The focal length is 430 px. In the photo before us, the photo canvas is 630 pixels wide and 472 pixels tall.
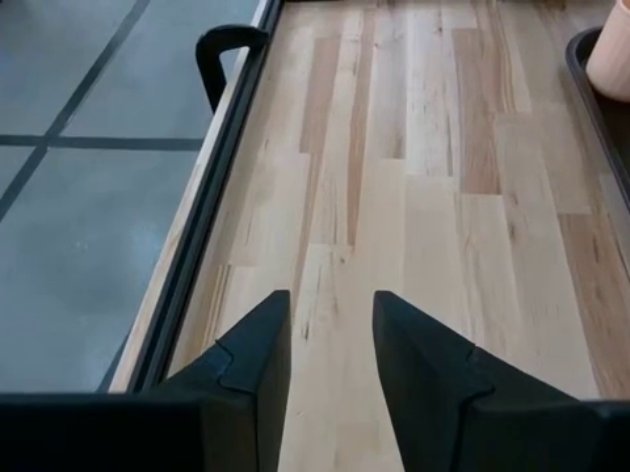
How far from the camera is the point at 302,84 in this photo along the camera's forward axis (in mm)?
538

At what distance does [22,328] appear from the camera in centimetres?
138.0

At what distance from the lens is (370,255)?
1.262ft

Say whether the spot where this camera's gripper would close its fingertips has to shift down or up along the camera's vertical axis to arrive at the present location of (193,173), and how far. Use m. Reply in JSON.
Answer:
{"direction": "up", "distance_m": 0.089}

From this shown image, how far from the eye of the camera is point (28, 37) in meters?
2.625

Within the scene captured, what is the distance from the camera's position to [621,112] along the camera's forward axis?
447 mm

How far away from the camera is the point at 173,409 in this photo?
0.035 meters

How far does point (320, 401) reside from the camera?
1.029 feet

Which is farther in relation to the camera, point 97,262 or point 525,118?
point 97,262

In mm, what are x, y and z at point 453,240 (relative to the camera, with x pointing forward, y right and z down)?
(385, 124, 4)

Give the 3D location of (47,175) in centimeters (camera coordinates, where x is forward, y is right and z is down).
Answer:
(183.3, -118.6, -27.1)

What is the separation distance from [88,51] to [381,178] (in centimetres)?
263.8

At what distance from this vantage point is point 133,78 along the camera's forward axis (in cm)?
220.7

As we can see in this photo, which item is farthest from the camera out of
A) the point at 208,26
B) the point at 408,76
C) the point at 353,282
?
the point at 208,26

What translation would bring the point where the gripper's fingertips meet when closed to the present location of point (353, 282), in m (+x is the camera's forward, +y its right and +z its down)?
(0.260, 0.027, 0.020)

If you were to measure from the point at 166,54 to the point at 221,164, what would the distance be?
2202mm

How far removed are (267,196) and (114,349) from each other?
1113 millimetres

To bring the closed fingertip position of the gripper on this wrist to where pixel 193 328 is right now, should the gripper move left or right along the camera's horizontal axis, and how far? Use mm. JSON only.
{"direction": "left", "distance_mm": 110}

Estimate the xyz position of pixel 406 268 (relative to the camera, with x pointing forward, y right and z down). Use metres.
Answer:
(0.373, 0.079, 0.028)

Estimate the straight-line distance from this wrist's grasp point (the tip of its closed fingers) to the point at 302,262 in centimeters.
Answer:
27.7

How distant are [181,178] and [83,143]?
23.86 inches

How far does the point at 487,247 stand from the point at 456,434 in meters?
0.342

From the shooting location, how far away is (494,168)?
43.0 cm

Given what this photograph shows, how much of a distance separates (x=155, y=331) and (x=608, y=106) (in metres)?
0.500

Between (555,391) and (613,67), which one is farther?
(613,67)

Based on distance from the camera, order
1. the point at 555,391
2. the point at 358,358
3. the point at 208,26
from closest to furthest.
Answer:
the point at 555,391 → the point at 358,358 → the point at 208,26

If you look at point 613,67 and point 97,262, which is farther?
point 97,262
